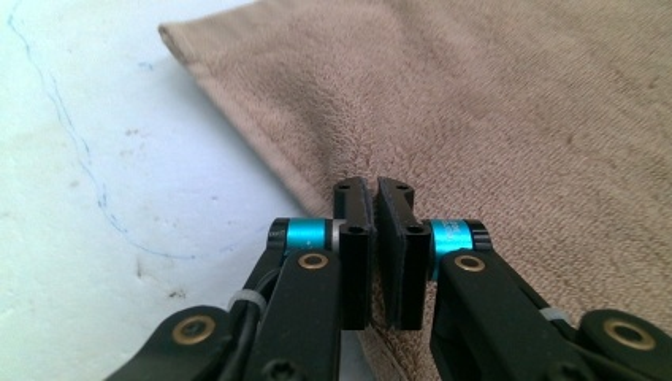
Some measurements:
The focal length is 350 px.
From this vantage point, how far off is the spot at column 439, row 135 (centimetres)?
I'd say 12cm.
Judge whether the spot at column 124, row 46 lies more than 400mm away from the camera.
No
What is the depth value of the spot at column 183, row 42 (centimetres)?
It's about 13cm away.
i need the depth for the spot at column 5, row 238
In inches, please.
I'd say 4in.
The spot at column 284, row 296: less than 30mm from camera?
No
